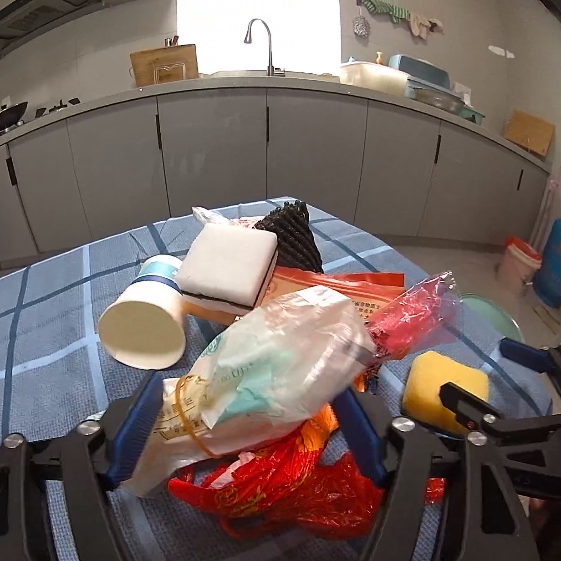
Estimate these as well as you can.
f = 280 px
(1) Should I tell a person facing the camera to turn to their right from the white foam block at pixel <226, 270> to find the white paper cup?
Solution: Yes.
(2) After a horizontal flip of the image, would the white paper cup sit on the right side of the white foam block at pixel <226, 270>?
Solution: Yes.
